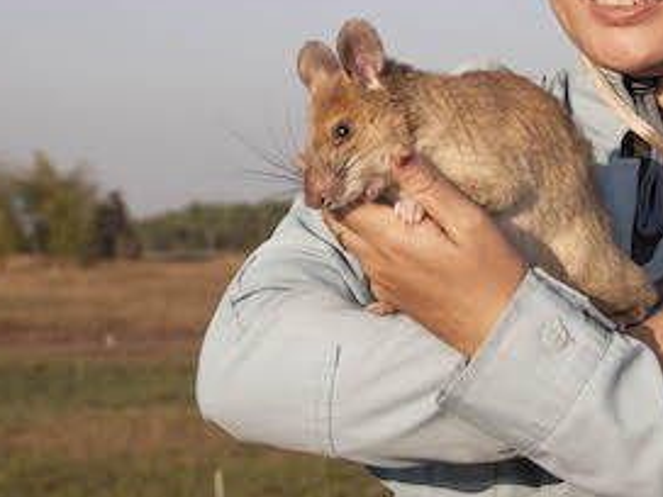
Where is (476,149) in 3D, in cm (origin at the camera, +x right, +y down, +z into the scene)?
(34, -23, 281)

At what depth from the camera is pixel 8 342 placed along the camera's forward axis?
35881mm

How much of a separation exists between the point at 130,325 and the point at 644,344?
36094mm

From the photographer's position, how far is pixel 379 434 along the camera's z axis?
6.82ft

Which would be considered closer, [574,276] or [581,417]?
[581,417]

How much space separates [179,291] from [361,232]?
42870 mm

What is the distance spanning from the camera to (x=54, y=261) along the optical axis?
59.2 meters

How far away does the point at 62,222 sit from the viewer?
5976 cm

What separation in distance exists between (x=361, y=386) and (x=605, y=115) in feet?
3.75

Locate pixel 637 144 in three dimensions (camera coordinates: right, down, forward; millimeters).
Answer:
(735, -247, 2850)

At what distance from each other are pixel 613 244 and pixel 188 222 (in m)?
67.9

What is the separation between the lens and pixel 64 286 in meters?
49.8

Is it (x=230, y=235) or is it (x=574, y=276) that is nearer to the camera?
(x=574, y=276)

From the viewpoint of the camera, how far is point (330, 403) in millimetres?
2126

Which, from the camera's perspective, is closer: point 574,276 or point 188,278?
point 574,276

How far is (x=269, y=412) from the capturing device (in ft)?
7.22

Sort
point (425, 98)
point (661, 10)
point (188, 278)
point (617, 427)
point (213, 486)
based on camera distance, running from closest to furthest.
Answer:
point (617, 427) < point (661, 10) < point (425, 98) < point (213, 486) < point (188, 278)

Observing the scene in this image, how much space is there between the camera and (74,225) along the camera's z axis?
2342 inches

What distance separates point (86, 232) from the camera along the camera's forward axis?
59.5 m

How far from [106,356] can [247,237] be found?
106 ft

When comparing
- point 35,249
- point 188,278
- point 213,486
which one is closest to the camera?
point 213,486

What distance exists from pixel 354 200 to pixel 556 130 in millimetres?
503

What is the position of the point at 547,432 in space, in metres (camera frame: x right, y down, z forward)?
(0.33, 0.28, 1.86)
